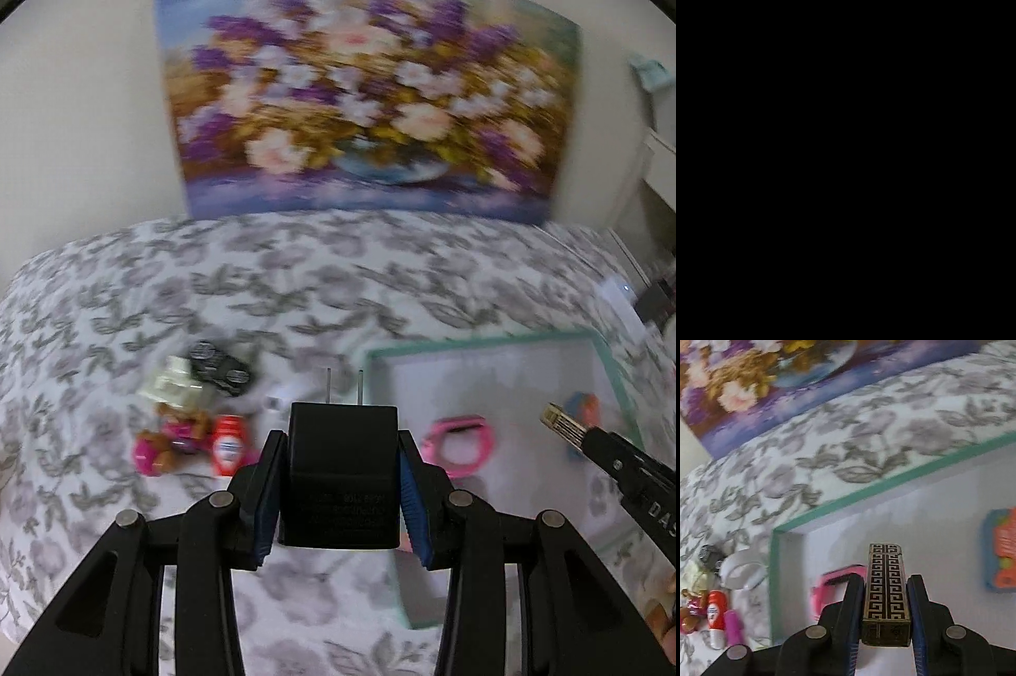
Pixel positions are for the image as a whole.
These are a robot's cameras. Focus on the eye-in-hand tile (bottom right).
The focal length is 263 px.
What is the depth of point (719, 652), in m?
0.25
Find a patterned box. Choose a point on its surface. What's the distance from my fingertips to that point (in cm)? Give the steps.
Where the fingertips would meet: at (883, 585), depth ≈ 12.9 cm
Patterned box: at (887, 592), depth ≈ 10.6 cm
Ahead = object depth − fingertip depth = 10.6 − 12.9 = -2.3 cm
Right of the fingertips ≈ 0.1 cm
Down from the fingertips ≈ -0.3 cm
Straight-line distance = √(ahead² + right² + down²) = √((-2.3)² + 0.1² + (-0.3)²) = 2.3 cm
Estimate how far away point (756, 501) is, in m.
0.36
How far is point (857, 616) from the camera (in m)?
0.09
